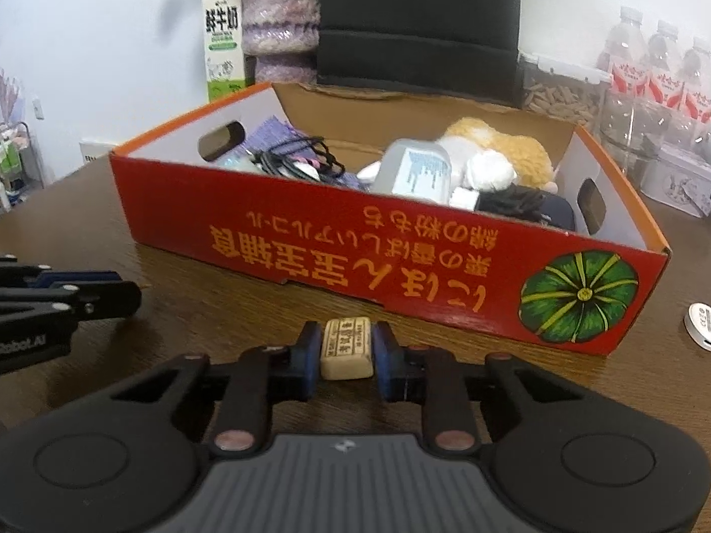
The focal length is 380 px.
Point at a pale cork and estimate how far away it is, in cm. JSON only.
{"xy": [347, 349], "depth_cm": 14.6}
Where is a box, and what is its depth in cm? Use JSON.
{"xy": [346, 250], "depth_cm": 18.2}
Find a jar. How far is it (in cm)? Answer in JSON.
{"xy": [557, 94], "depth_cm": 36.4}
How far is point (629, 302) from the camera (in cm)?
14.2
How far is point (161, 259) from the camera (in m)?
0.235
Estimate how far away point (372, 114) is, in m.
0.372
